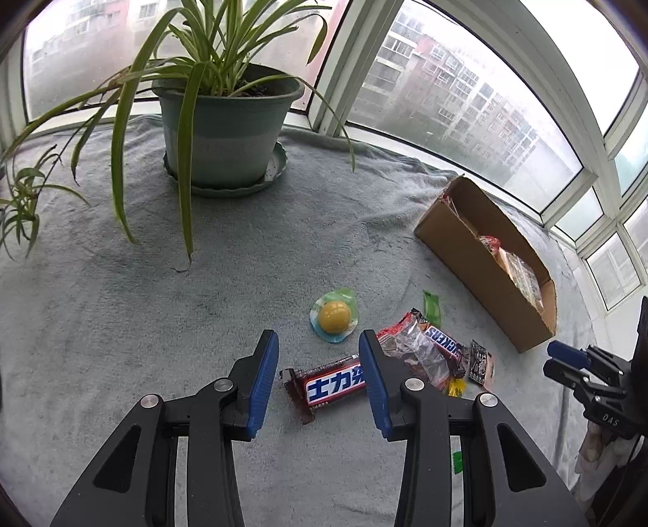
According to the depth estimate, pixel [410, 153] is 44.0 cm from the camera.
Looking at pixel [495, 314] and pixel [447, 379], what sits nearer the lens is pixel [447, 379].
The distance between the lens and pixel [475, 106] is 37.3 cm.
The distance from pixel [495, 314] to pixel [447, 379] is 13.9 cm.
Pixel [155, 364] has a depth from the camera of 13.8 cm.
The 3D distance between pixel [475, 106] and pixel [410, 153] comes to 18.8 cm.
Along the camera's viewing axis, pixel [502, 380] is 23.0 cm out.
